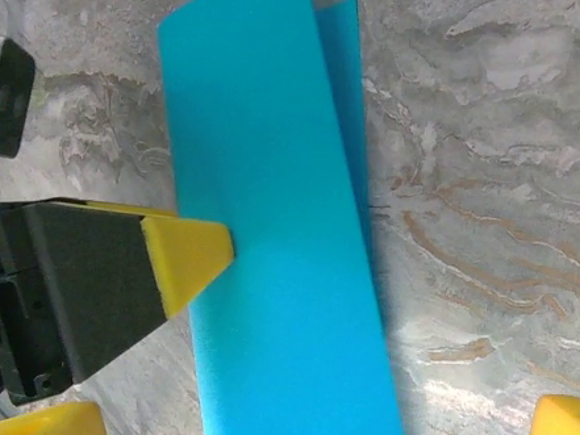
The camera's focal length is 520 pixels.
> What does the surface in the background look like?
It is grey and stone-like, with wavy streaks and some brownish veins.
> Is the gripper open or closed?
The gripper looks open, with its yellow-tipped fingers spread apart.
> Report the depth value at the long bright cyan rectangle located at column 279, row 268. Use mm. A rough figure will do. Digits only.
202
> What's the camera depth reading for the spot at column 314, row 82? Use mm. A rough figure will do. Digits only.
193
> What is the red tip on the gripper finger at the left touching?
The tip is yellow, not red; it's against the folded item.
